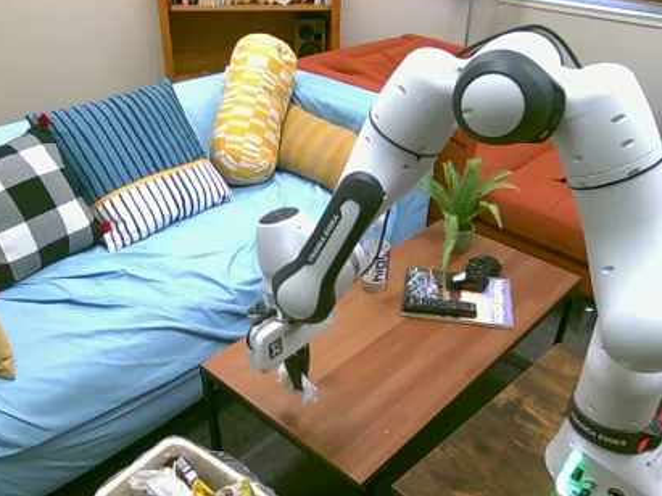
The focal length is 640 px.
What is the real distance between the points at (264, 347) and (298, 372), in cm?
12.5
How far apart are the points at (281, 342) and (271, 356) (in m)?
0.030
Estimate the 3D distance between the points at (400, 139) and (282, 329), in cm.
39.7
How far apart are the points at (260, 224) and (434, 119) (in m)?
0.327
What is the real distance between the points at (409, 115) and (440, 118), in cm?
3.8
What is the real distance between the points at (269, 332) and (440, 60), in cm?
49.7
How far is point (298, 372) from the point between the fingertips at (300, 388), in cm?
4.9
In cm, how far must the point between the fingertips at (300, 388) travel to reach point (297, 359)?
7.5
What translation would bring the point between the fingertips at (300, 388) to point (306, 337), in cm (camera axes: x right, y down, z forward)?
1.3, -9.8, -5.4
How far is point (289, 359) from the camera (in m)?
1.120
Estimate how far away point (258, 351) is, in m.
1.039
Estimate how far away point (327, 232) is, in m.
0.866
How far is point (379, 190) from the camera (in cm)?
82.8
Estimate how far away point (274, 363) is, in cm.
107.5
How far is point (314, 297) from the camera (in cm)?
90.4
